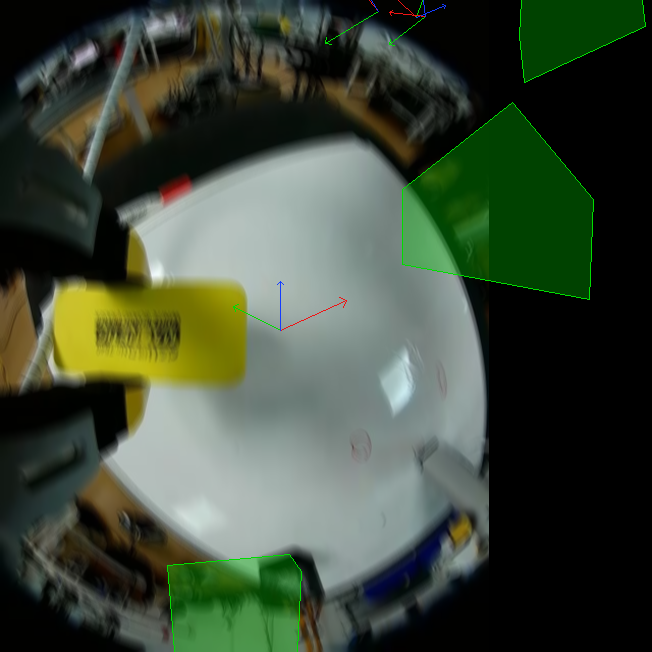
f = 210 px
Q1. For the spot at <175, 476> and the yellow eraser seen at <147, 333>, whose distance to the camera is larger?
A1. the spot at <175, 476>

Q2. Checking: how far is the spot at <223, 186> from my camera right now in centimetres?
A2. 20.2 centimeters

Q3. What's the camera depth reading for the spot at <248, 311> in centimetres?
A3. 19.7 centimeters

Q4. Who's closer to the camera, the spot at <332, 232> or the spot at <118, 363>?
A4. the spot at <118, 363>

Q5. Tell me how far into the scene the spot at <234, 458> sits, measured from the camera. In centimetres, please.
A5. 19.2 centimeters

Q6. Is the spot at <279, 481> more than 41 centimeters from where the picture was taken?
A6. no

